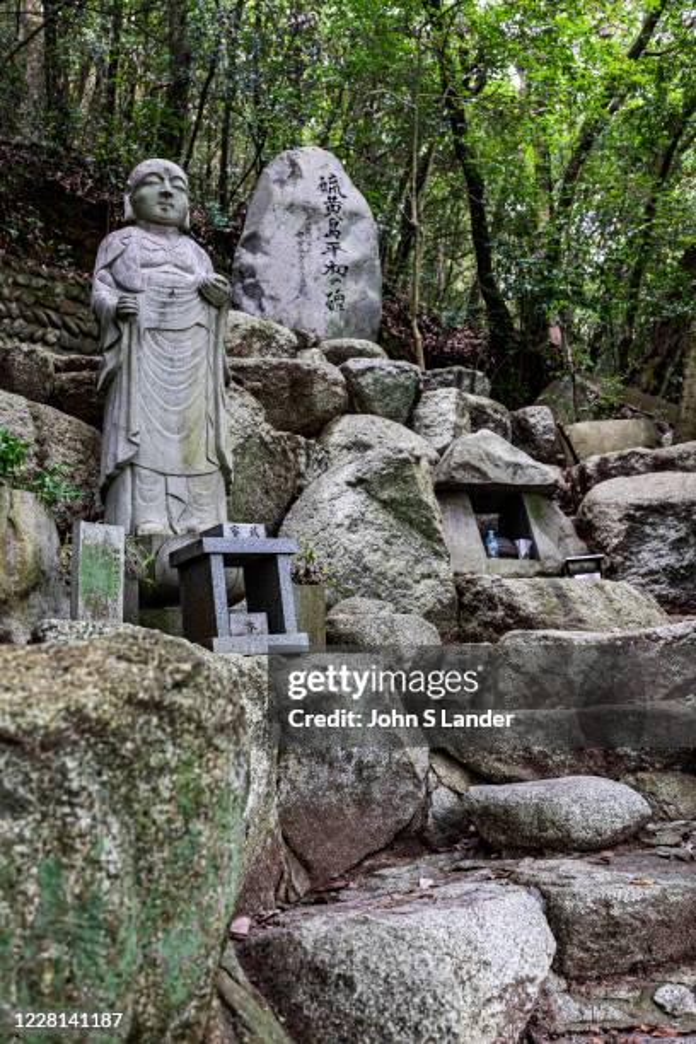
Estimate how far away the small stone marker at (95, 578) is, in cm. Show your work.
Edge pixels: (99, 522), (97, 621)
Physical span across the view ≈ 38.7 cm
Span in pixels = √((99 - 97)² + (621 - 522)²) = 99 px
Focal length ≈ 970 px
Depth = focal length × physical span / span in pixels = 970 × 38.7 / 99 = 379.2 cm
